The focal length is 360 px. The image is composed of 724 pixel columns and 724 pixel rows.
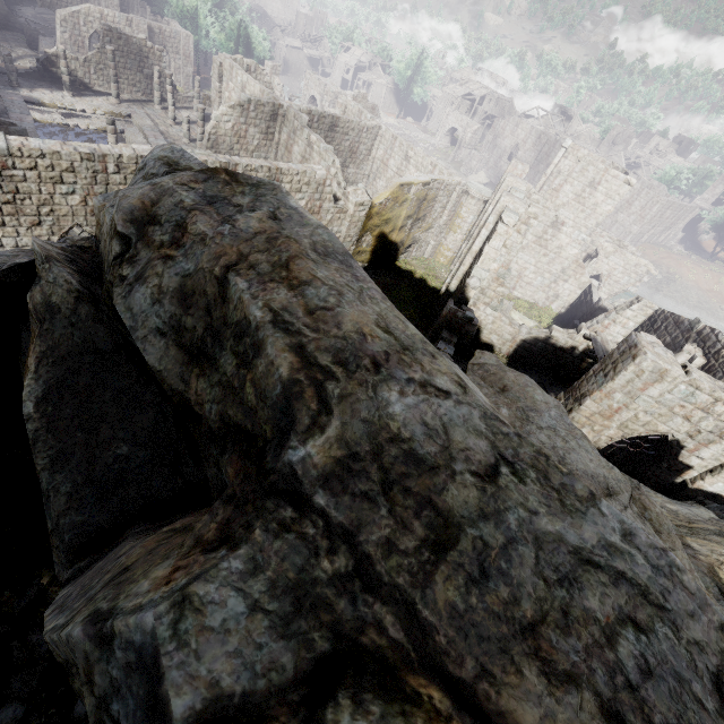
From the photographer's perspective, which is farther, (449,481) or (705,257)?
(705,257)

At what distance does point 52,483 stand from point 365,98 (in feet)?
153

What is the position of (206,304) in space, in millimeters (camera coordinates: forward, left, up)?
(1729, 743, 273)

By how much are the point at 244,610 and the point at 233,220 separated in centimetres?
177

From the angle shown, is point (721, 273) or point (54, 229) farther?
point (721, 273)

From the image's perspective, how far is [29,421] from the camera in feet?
6.97

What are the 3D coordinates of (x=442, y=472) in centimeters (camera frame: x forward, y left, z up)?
(126, -28, -38)

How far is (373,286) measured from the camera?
1805mm

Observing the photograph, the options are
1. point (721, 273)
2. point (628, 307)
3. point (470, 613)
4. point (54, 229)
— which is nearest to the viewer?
point (470, 613)

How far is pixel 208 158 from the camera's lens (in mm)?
15461

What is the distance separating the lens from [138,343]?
1822 mm

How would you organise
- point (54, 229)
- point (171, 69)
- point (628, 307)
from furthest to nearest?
point (171, 69), point (628, 307), point (54, 229)

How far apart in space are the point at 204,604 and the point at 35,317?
2535mm

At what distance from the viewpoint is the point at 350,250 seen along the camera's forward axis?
24266 millimetres

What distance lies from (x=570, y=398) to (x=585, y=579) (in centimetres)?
1284

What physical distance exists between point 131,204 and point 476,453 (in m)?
2.32

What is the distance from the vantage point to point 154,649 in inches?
33.2

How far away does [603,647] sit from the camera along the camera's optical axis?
1049 mm

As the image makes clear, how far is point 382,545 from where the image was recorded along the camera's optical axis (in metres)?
1.09

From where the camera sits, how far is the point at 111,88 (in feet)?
105

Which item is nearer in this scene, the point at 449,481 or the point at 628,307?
the point at 449,481

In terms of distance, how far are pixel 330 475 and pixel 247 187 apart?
184 centimetres

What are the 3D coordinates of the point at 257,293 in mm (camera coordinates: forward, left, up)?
(1594, 461, 301)
